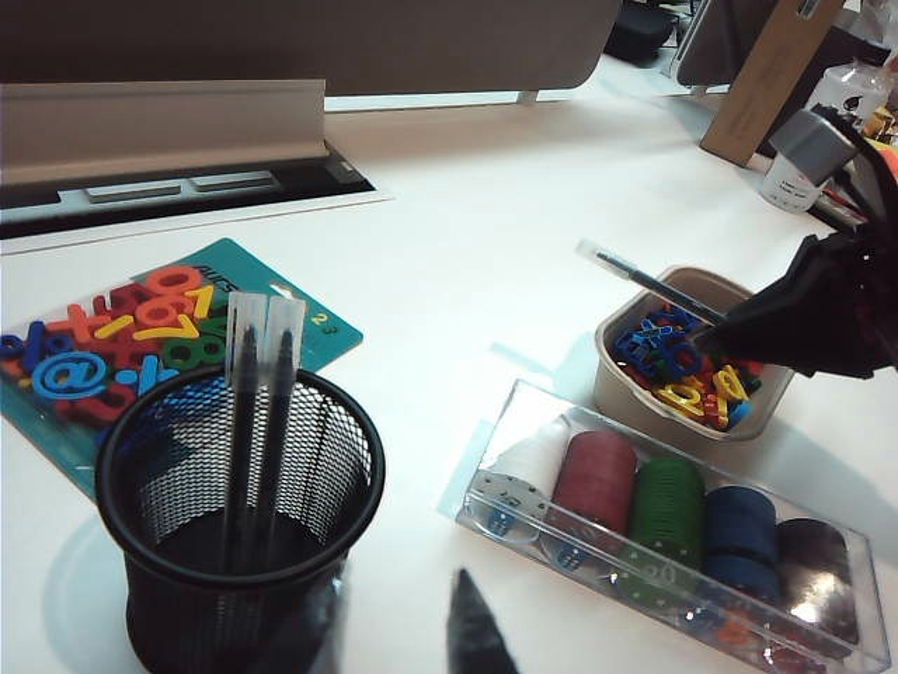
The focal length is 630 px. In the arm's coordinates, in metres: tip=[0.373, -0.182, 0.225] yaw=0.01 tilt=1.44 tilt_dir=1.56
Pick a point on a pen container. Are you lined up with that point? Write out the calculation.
Pen container: pixel (240, 507)
Spot straight below the gripper: below the image
Offset right in the image ~ -0.053 m
Offset up in the image ~ 0.098 m
Image right, in the arm's axes = (cos(yaw), sin(yaw)) = (cos(0.01), sin(0.01)) = (1.000, 0.010)
Image up, in the arm's axes = (-sin(yaw), cos(yaw)) = (-0.010, 1.000)
Move = offset right * image right + offset up * image up = -0.053 * (1.000, 0.010) + 0.098 * (-0.010, 1.000) = (-0.054, 0.097) m
Goal = tip + move = (0.373, -0.182) + (-0.054, 0.097) = (0.319, -0.085) m
Length of the move = sqrt((-0.054)**2 + 0.097**2) = 0.111 m
Lined up (within 0.02 m)? 0.111 >= 0.02, so no
